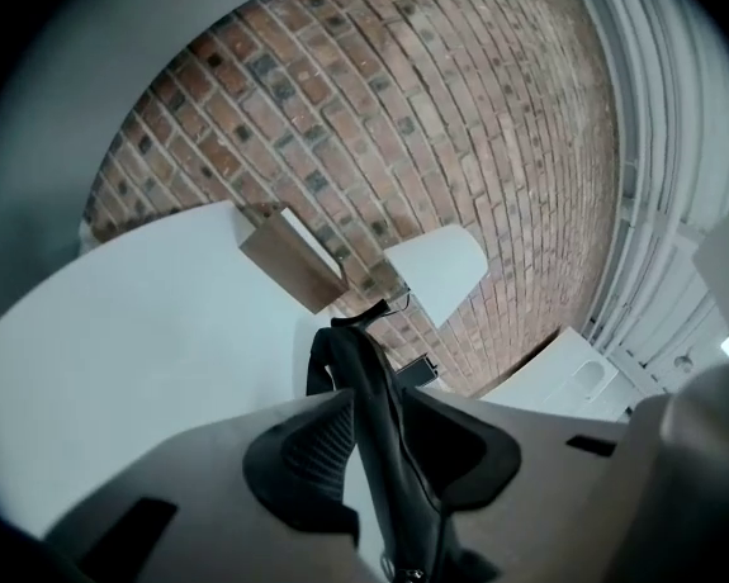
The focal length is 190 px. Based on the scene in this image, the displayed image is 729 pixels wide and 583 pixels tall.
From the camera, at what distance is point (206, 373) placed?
146mm

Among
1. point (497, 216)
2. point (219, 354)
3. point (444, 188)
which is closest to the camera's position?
point (219, 354)

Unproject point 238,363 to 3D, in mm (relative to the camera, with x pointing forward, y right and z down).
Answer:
(186, -141, 79)

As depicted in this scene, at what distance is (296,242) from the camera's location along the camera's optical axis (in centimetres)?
31.4

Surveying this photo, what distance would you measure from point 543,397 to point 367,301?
4.965ft

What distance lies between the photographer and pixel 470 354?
36.09 inches

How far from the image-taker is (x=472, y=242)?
34.0cm

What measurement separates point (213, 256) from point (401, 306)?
0.518 m

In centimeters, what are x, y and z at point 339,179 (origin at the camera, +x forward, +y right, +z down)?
(38.5, -5.7, -24.5)

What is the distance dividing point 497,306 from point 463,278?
578 millimetres

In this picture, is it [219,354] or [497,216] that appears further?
[497,216]

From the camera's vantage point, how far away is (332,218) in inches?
16.84

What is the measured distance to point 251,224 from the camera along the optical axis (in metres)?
0.379

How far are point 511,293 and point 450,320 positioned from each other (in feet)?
1.095

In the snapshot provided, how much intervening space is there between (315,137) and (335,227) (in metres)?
0.202

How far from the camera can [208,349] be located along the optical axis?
16.3 cm

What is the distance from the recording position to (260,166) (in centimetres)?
33.4

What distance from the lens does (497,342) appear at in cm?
93.8

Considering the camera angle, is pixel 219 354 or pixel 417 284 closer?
pixel 219 354

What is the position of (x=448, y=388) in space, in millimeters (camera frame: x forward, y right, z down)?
(1085, 534, 627)

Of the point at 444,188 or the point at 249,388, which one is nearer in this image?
the point at 249,388

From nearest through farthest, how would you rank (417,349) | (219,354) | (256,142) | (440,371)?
(219,354) → (256,142) → (417,349) → (440,371)

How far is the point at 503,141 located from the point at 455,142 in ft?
0.574
